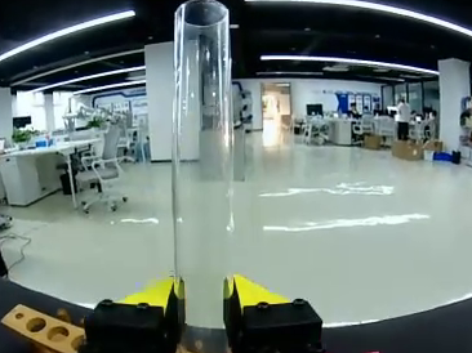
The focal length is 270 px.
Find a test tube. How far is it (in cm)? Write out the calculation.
Location: (204, 117)
Endpoints: (174, 229), (232, 229)
Apparent size = 232 − 174 = 58 px
Real size ≈ 2.2 cm
Depth = focal length × real size ÷ apparent size = 270 × 2.2 ÷ 58 = 10.2 cm
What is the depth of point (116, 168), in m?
3.129
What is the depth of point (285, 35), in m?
4.523
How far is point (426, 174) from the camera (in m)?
3.703
